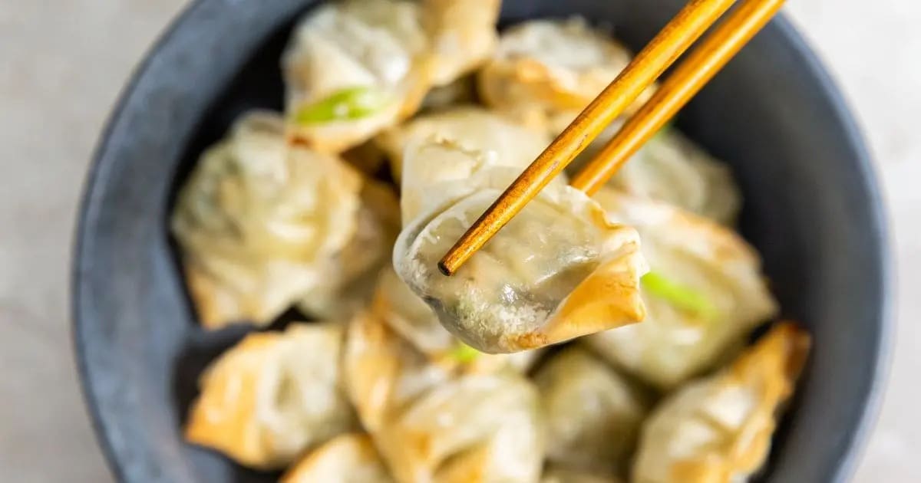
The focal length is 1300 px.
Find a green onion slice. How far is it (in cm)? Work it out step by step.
Position in the image: (344, 105)
Endpoints: (294, 116), (391, 95)
Span in the image = √((391 − 294)² + (116 − 95)²) = 99 px
Actual span ≈ 2.4 cm
Distance = focal length × actual span / span in the image = 1300 × 2.4 / 99 = 31.5 cm
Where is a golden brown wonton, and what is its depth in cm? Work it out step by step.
Position in the image: (262, 221)
Endpoints: (209, 326), (299, 146)
Span in the image = √((299 − 209)² + (326 − 146)²) = 201 px
Actual span ≈ 4.9 cm
Distance = focal length × actual span / span in the image = 1300 × 4.9 / 201 = 31.7 cm
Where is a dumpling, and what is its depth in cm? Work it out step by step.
Position in the image: (519, 262)
Endpoints: (404, 221), (642, 303)
Span in the image = √((642 − 404)² + (303 − 221)²) = 252 px
Actual span ≈ 4.3 cm
Distance = focal length × actual span / span in the image = 1300 × 4.3 / 252 = 22.2 cm
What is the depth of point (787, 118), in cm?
30.0
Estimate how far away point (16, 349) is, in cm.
33.9
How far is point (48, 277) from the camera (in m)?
0.34
